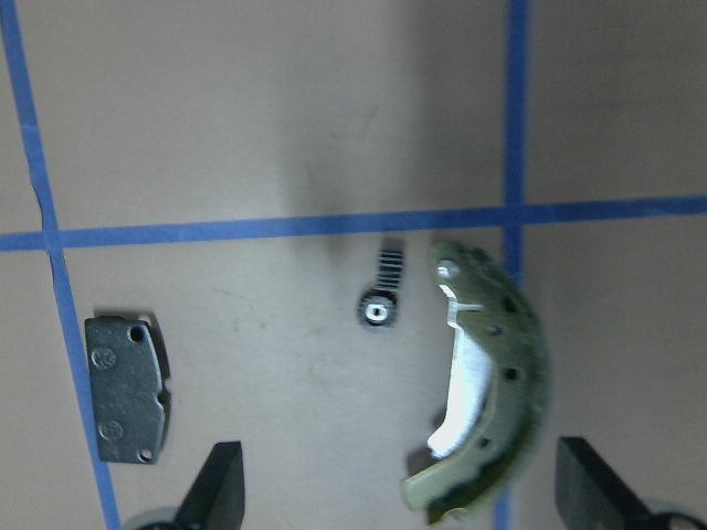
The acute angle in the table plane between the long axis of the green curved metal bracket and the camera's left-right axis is 86°.
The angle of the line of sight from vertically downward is 15°.
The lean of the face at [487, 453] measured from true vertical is 81°.
